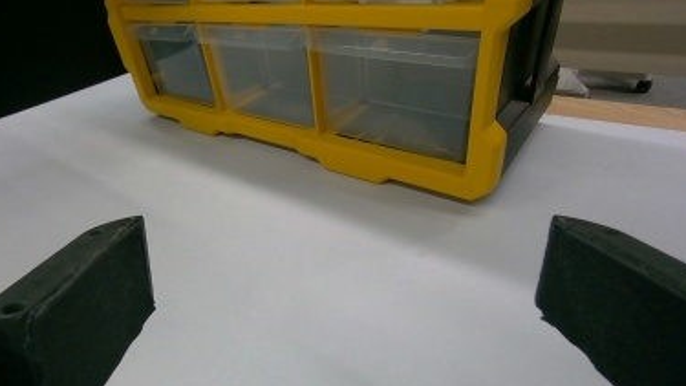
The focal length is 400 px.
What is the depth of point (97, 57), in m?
0.963
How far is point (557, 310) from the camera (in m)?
0.083
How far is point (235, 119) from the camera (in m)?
0.368
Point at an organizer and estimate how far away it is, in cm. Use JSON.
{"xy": [322, 85], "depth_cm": 29.4}
